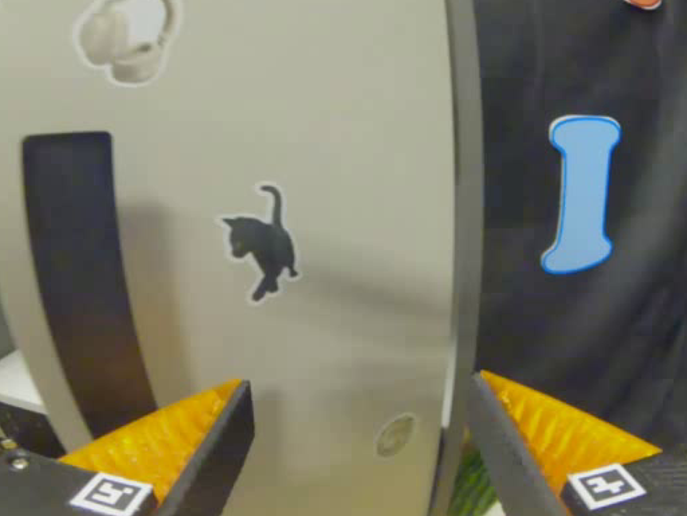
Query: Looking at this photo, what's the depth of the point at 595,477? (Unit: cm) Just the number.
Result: 7.2
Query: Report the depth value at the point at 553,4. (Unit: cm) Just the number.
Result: 55.5
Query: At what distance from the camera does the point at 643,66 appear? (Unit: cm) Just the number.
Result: 59.4
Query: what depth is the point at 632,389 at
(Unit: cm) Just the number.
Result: 82.2
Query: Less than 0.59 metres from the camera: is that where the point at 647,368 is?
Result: Nope
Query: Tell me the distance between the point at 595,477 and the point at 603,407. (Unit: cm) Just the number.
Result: 100.3
